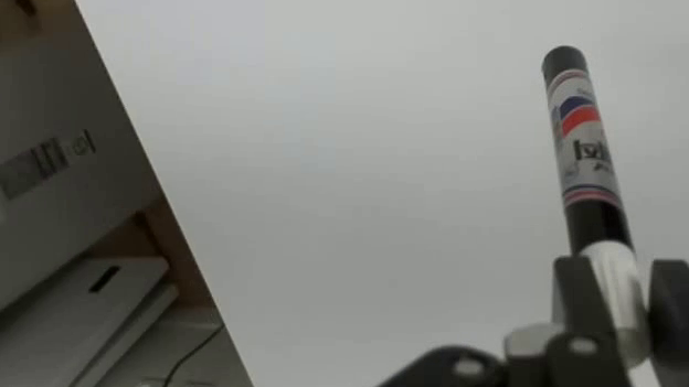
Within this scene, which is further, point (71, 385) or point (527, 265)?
point (71, 385)

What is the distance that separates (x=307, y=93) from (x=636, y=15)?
8.56 inches

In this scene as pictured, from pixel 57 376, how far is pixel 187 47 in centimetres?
150.6

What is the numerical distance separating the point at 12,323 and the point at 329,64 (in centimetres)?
186.7

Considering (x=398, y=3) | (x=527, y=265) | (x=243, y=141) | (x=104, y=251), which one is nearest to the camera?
(x=398, y=3)

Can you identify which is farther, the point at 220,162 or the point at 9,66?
the point at 9,66

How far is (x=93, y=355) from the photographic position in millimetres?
1930

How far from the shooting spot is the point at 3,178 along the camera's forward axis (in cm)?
136.3

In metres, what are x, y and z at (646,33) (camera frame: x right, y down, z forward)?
(0.156, -0.084, 0.405)

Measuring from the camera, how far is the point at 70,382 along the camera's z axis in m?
1.88

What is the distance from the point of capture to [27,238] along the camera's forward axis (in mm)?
1386

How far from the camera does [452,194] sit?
512 mm

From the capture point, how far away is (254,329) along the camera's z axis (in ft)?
2.20

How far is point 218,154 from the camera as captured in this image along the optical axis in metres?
0.60

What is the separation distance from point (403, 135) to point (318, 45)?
0.07 meters

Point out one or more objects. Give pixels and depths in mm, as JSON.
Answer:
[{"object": "marker", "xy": [584, 139], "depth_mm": 202}]

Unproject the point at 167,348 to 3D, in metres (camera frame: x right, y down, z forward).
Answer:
(-0.391, 0.353, 1.909)

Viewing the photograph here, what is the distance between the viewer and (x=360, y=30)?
49.1 cm
